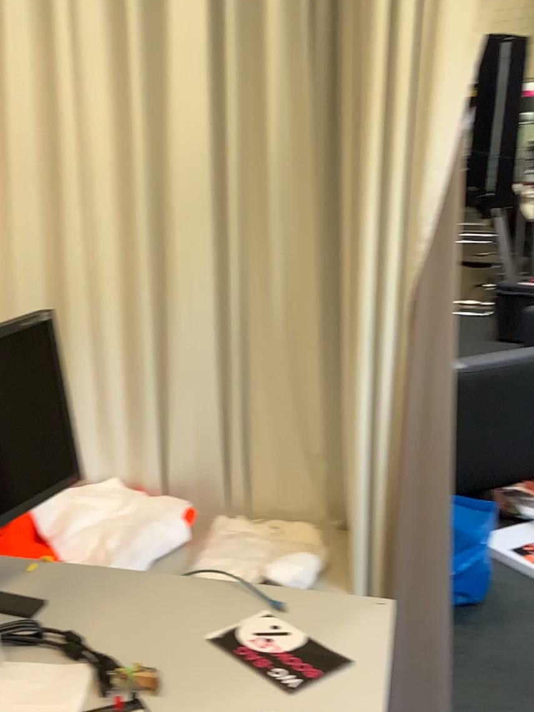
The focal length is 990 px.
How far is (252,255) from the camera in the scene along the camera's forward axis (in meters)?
2.14

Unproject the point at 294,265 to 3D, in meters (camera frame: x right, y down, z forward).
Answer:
(0.06, -0.20, 2.14)

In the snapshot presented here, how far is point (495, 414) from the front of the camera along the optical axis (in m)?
4.20

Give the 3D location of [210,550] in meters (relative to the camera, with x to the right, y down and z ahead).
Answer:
(-0.13, 0.43, 2.21)

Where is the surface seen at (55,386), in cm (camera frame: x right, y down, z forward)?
(-43, 6, 201)

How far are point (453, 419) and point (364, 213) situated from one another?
2290mm

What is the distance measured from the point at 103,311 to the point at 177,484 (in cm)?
46

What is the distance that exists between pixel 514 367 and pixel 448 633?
1.37m

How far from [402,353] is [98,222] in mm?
743

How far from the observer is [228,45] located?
198 cm

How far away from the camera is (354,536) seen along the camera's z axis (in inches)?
81.2

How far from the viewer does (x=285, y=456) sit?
232 cm

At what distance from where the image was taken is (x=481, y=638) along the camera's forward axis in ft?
10.7

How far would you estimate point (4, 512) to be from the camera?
6.12ft

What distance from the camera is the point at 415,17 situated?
1.82 m

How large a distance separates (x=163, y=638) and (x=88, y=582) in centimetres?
27

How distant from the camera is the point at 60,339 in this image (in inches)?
91.2
